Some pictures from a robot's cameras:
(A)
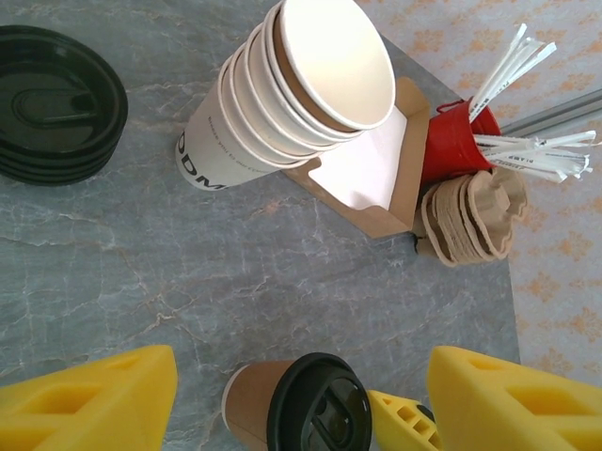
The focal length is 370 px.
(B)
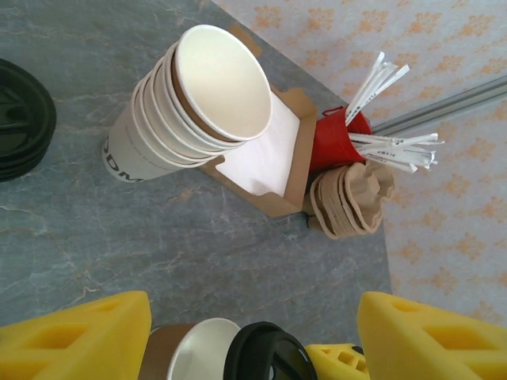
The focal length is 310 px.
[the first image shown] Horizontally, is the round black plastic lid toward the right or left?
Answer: left
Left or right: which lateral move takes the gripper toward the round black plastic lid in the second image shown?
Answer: left
